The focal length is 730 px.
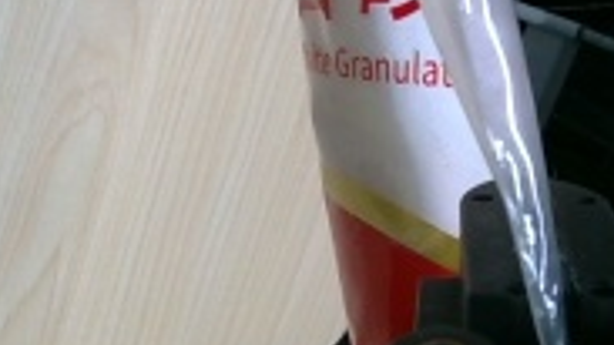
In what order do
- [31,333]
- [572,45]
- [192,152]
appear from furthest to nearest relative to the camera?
[572,45]
[192,152]
[31,333]

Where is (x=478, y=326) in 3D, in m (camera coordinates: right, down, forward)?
(0.019, 0.017, 0.079)

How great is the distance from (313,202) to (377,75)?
420 mm

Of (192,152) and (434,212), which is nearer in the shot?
(434,212)

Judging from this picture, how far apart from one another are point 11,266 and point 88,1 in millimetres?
122

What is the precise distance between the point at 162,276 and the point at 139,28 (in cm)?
15.2

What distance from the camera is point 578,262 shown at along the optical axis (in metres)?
0.08

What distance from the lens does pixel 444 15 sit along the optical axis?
8.3 cm

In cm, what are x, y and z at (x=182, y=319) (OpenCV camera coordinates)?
(-7.3, 9.1, 47.2)

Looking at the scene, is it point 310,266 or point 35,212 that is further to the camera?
point 310,266

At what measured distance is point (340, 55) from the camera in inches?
4.78

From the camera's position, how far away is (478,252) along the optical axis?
0.09 m

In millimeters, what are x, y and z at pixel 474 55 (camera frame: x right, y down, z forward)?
(19, -13, 81)

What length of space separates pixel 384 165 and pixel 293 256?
0.42m

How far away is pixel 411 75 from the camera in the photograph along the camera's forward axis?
0.11 meters

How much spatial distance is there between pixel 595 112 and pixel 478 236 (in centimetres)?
179.3

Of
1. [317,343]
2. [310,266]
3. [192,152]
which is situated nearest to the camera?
[192,152]

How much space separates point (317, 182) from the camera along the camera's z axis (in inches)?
20.90

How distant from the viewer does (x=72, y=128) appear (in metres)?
0.35

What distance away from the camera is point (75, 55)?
13.10 inches

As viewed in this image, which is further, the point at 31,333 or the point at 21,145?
the point at 31,333

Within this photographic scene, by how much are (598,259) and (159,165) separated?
0.33m

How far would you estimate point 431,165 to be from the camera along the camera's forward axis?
0.12 m
